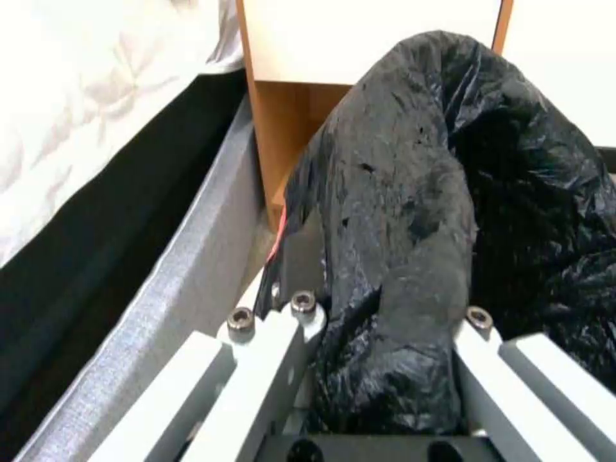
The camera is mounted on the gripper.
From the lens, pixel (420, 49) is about 13.8 cm away.
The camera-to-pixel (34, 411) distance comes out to 30.9 cm.
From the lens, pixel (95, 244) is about 35.2 cm away.
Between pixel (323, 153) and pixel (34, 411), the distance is 37.0 cm.
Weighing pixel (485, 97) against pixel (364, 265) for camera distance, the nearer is pixel (364, 265).
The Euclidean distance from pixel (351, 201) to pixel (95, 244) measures 35.8 cm.
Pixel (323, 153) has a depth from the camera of 12.6 cm.
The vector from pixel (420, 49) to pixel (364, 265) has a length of 8.9 cm.
